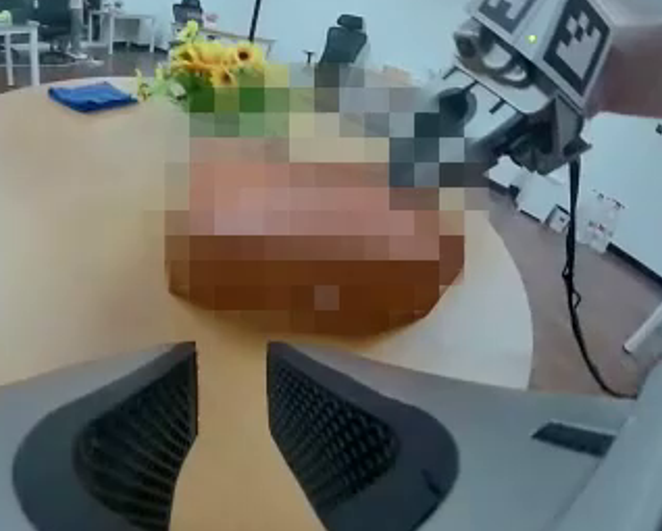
The camera's distance to the spot at pixel <142, 457> comes out to 80 mm.
In the depth comparison of the spot at pixel <202, 280> and the spot at pixel <369, 286>, the closer one is the spot at pixel <202, 280>.
Measured in 3D, the distance from the spot at pixel <369, 286> to the spot at pixel <213, 223> is 130 mm.
Of the spot at pixel <221, 459> and the spot at pixel <213, 223>, the one nearer the lens is the spot at pixel <221, 459>.
